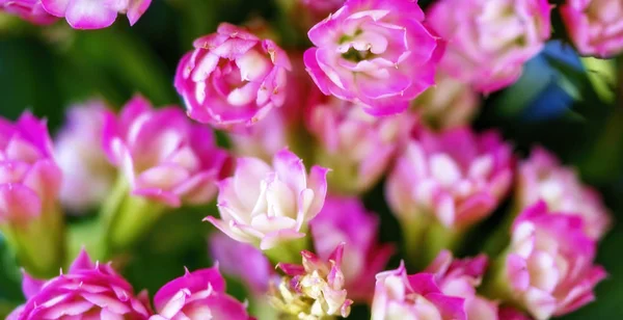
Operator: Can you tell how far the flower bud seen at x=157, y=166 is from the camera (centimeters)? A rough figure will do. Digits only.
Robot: 13
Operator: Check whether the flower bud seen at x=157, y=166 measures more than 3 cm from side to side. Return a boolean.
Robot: false
